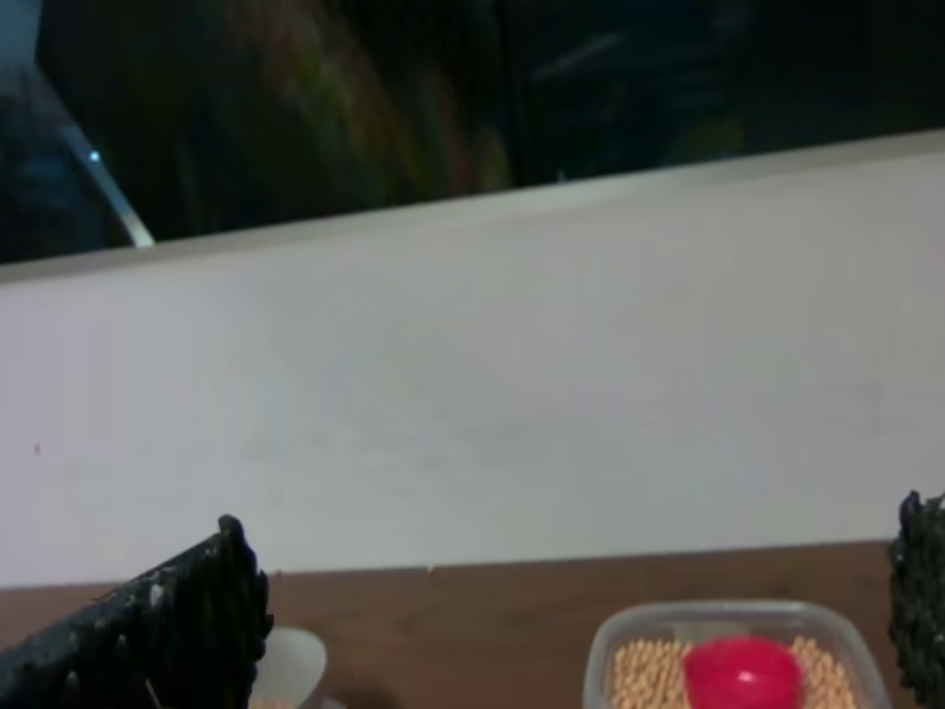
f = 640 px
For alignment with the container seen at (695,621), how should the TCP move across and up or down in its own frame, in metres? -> Move 0.087 metres right and 0.265 metres down.
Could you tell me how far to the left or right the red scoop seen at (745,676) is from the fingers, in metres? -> About 0.105 metres right.
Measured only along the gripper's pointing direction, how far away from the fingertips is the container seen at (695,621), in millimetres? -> 236 millimetres.
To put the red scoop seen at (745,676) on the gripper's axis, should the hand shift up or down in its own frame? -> Go down.
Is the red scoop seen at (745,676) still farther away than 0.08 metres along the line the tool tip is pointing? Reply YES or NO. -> YES
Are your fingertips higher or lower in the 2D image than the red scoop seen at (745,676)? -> The fingertips are higher in the 2D image.
